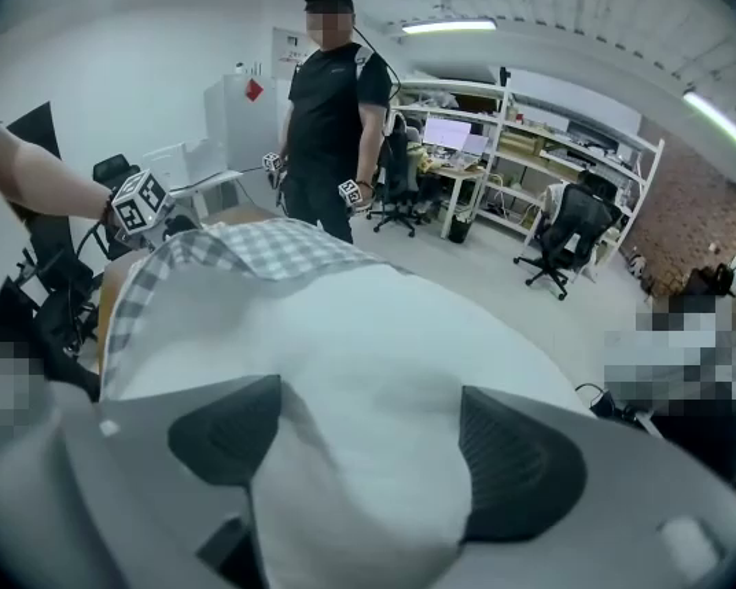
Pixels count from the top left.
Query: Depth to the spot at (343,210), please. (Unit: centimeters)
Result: 101.0
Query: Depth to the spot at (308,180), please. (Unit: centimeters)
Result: 93.7
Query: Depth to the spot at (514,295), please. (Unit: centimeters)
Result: 170.9
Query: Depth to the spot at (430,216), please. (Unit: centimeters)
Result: 255.2
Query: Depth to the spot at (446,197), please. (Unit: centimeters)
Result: 235.4
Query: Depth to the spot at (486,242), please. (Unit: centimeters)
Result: 226.7
